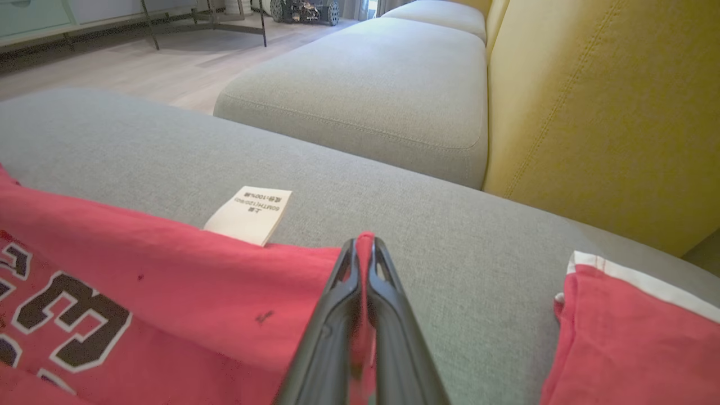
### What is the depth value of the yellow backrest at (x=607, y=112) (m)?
Maybe 0.313 meters.

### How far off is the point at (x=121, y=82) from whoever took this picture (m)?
I'd estimate 1.363 meters.

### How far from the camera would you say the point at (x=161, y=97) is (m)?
It's 1.275 meters away.

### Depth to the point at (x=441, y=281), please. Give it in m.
Approximately 0.204 meters.

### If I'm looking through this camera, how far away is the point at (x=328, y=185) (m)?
Looks like 0.280 meters.

